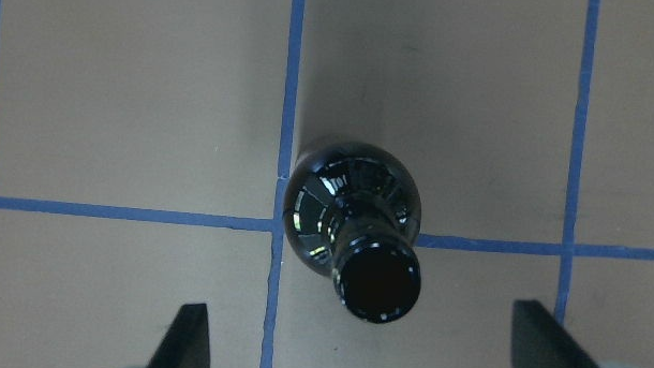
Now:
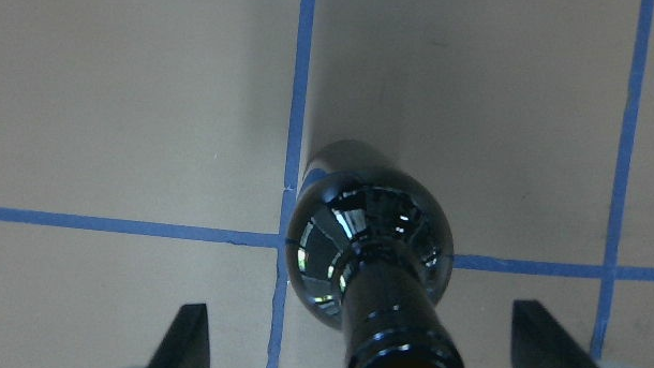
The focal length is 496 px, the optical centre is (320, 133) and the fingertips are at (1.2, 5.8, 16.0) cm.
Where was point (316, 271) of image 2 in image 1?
[309, 228]
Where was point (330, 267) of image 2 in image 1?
[319, 222]
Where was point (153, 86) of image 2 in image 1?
[160, 87]
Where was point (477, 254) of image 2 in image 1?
[450, 235]
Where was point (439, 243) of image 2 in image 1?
[409, 206]
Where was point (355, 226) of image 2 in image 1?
[340, 190]
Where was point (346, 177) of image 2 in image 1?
[332, 151]
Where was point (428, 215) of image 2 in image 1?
[401, 182]
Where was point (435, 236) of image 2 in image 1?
[407, 201]
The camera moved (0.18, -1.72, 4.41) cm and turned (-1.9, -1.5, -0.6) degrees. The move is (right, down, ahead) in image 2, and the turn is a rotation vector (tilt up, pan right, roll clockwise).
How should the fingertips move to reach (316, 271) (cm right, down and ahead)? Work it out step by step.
Same point in image 1: (309, 228)
Lens distortion: small
Without the rotation = (309, 228) rotated by (1.9, 1.5, 0.6) degrees = (321, 211)
Shift in y = 211 - 271 = -60 px
Pixels from centre = 211 - 133 = 78 px
Depth = (focal length · move down - pixels from centre · move ahead) / shift = (496 · (-1.72) - 78 · 4.41) / (-60) = (-853.12 - 343.98) / (-60) = -1197.1 / (-60) = 20.0 cm
Right of the camera = (x - centre x) · depth / focal length = (316 - 320) · 20.0 / 496 = -0.2 cm
Down from the camera = (y - centre y) · depth / focal length = (271 - 133) · 20.0 / 496 = 5.6 cm
Offset = (right, down, depth) - fingertips = (-0.2, 5.6, 20.0) - (1.2, 5.8, 16.0) = (-1.4, -0.2, 4.0) cm
Between the fingers? no
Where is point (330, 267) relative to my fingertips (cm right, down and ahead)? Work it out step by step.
Same point in image 1: (319, 222)
Lens distortion: small
Without the rotation = (319, 222) rotated by (1.9, 1.5, 0.6) degrees = (331, 205)
Shift in y = 205 - 267 = -62 px
Pixels from centre = 205 - 133 = 72 px
Depth = (focal length · move down - pixels from centre · move ahead) / shift = (496 · (-1.72) - 72 · 4.41) / (-62) = (-853.12 - 317.52) / (-62) = -1170.64 / (-62) = 18.9 cm
Right of the camera = (x - centre x) · depth / focal length = (330 - 320) · 18.9 / 496 = 0.4 cm
Down from the camera = (y - centre y) · depth / focal length = (267 - 133) · 18.9 / 496 = 5.1 cm
Offset = (right, down, depth) - fingertips = (0.4, 5.1, 18.9) - (1.2, 5.8, 16.0) = (-0.8, -0.7, 2.9) cm
Between the fingers? no
